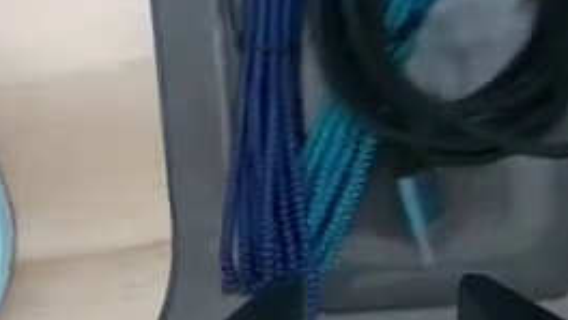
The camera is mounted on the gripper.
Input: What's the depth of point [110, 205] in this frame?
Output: 23.6 centimeters.
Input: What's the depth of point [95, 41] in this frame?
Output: 23.3 centimeters.
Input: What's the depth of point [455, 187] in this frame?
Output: 22.5 centimeters.
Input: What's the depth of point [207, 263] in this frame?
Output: 23.4 centimeters.
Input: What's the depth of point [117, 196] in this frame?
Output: 23.6 centimeters.
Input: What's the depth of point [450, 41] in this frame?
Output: 22.2 centimeters.
